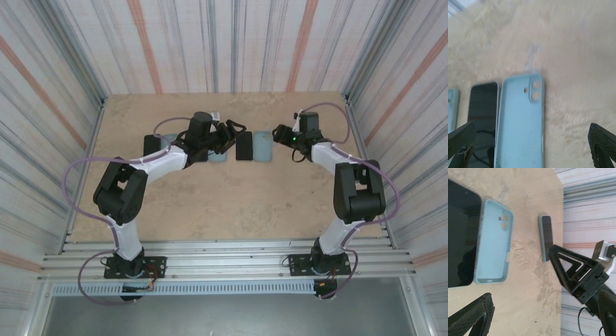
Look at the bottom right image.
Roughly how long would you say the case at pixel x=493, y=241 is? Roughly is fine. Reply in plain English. Measured along its longest side, the case at pixel x=493, y=241 is about 15 cm.
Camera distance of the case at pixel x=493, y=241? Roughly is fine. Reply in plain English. The case at pixel x=493, y=241 sits 26 cm from the camera.
